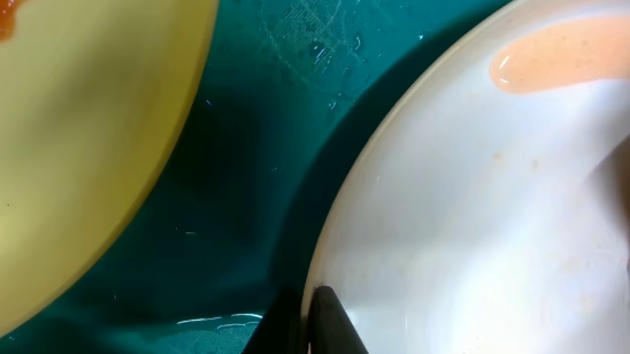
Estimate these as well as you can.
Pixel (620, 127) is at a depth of 11 cm.
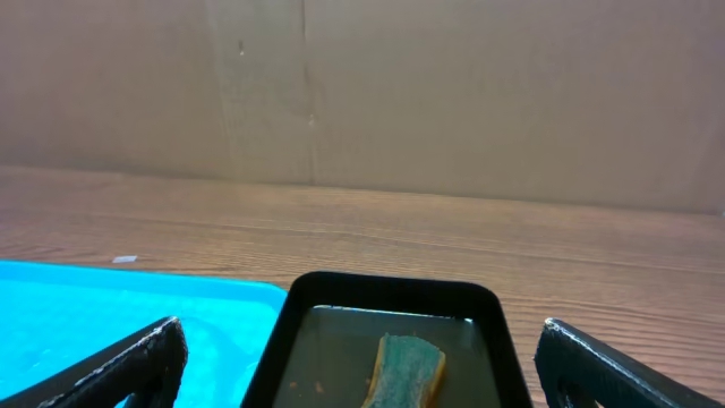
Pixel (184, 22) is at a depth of 56 cm.
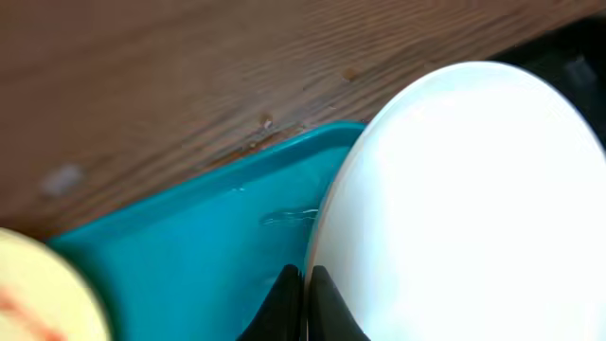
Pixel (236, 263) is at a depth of 22 cm.
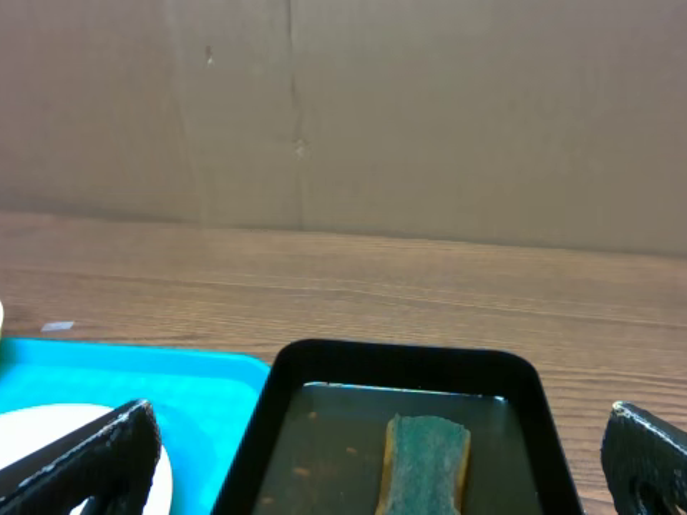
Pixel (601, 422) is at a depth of 33 cm.
